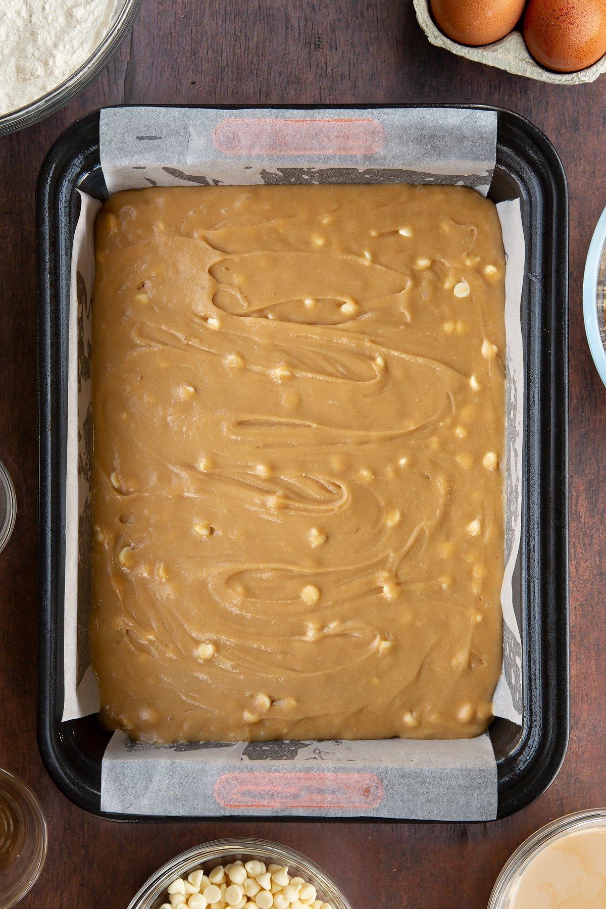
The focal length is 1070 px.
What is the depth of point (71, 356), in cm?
51.8
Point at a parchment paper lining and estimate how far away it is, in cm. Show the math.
Position in the image: (297, 762)
Edge pixels: (286, 113), (292, 811)
Size in the image = sqrt((292 - 286)^2 + (811 - 113)^2) = 698 px
Actual size ≈ 33.4 cm
Depth = focal length * actual size / size in the image = 1070 * 33.4 / 698 = 51.2 cm
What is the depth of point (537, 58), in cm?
52.6
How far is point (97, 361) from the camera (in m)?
0.533
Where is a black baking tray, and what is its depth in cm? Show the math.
Position in the image: (538, 475)
Edge pixels: (42, 426), (565, 486)
Size in the image = sqrt((565 - 42)^2 + (486 - 426)^2) = 526 px
Actual size ≈ 25.3 cm
Depth = focal length * actual size / size in the image = 1070 * 25.3 / 526 = 51.5 cm
